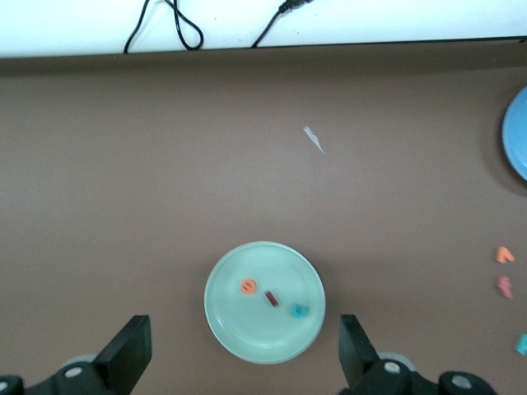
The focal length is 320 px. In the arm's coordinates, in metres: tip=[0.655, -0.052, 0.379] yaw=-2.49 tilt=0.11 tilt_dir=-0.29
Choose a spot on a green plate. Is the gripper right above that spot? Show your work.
Green plate: at (262, 332)
Going straight down, the gripper lands at: (275, 237)
Error right in the picture ≈ -0.025 m
Error up in the picture ≈ -0.161 m
Picture right, in the arm's axes = (cos(yaw), sin(yaw)) = (cos(-2.49), sin(-2.49)) = (-0.795, -0.606)
Picture up, in the arm's axes = (-sin(yaw), cos(yaw)) = (0.606, -0.795)
Move = error right × picture right + error up × picture up = -0.025 × (-0.795, -0.606) + (-0.161) × (0.606, -0.795) = (-0.078, 0.143) m
Target = tip + move = (0.655, -0.052) + (-0.078, 0.143) = (0.577, 0.091) m
Length of the move = √((-0.078)² + 0.143²) = 0.163 m
Lined up (within 0.02 m)? 0.163 ≥ 0.02, so no
